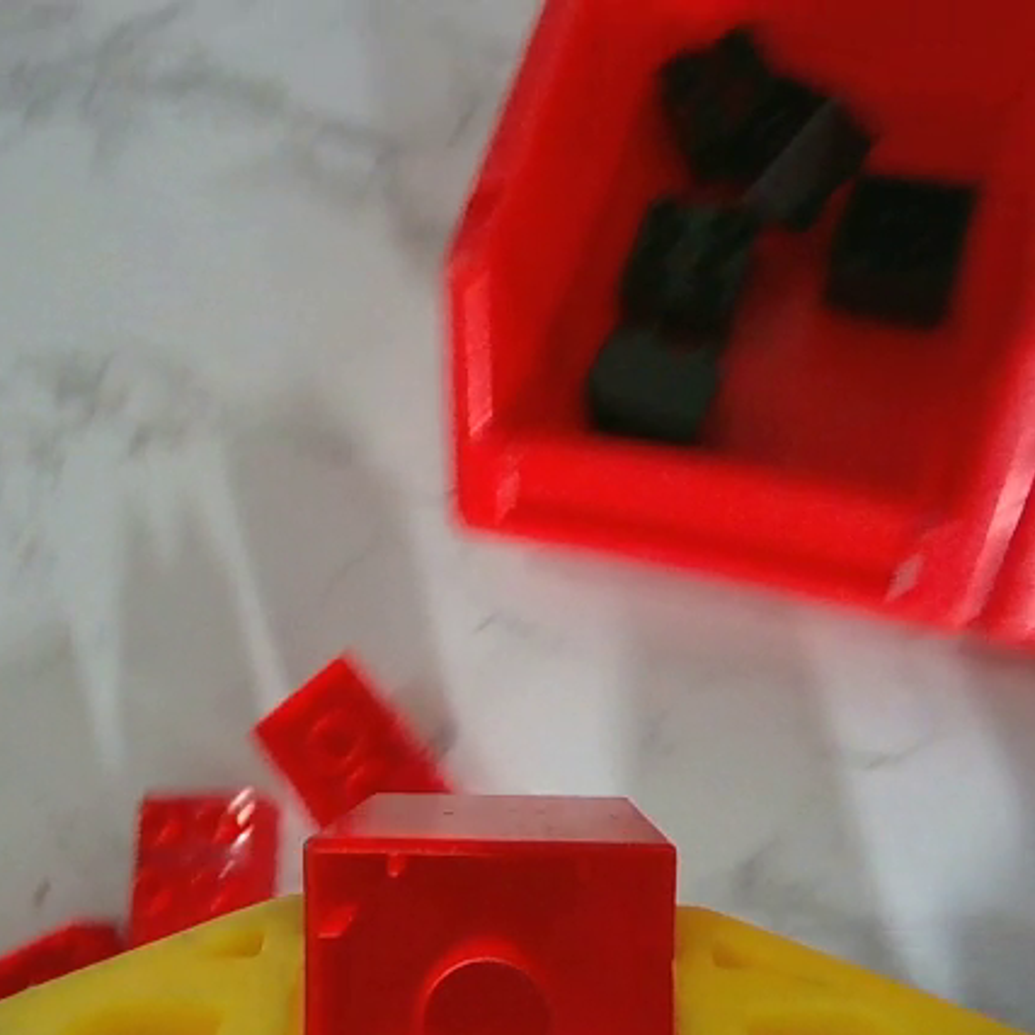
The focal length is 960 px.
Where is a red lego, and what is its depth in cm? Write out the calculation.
Position in the image: (490, 934)
Opposite edges: (310, 978), (671, 981)
Size in pixels = √((671 - 310)² + (981 - 978)²) = 361 px
Physical size ≈ 2.9 cm
Distance from the camera = focal length × physical size / size in pixels = 960 × 2.9 / 361 = 7.7 cm
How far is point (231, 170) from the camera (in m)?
0.331
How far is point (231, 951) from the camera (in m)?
0.081
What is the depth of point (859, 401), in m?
0.247
